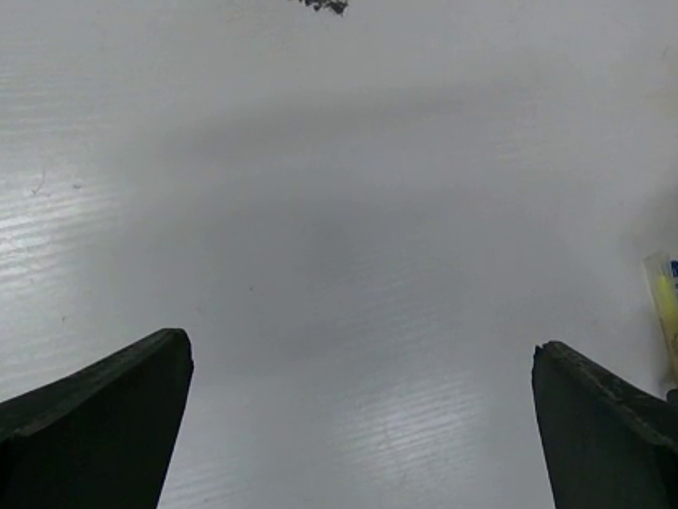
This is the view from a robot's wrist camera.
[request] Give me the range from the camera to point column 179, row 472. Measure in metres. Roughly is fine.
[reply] 0.29
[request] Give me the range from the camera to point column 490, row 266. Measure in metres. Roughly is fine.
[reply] 0.33
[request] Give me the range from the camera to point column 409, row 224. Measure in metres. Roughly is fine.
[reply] 0.32
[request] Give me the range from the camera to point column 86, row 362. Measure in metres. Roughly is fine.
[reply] 0.28
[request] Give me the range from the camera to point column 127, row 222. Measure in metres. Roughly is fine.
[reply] 0.28
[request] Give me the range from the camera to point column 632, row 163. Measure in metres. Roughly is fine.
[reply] 0.36
